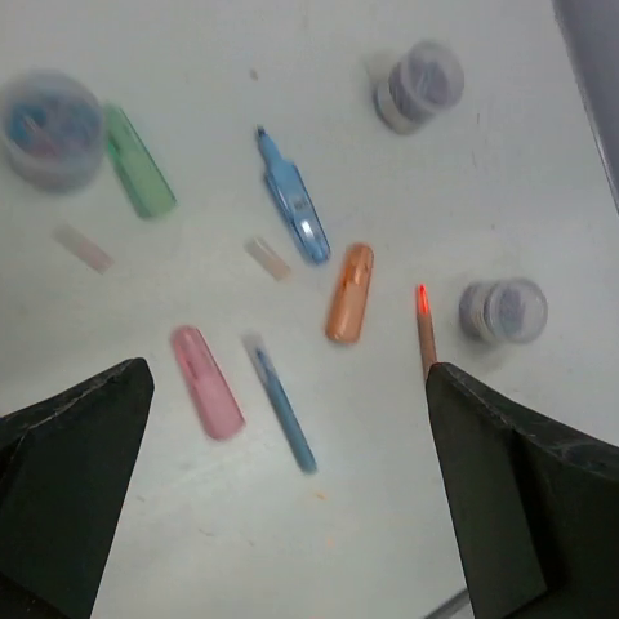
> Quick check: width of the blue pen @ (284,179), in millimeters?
Probably around 26 mm.
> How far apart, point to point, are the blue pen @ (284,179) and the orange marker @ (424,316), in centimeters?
Somewhere around 17.2 cm.
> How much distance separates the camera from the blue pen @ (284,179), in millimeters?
Maybe 399 mm.
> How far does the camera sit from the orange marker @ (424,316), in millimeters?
The depth is 451 mm.
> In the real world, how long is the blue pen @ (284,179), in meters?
I'd say 0.118 m.
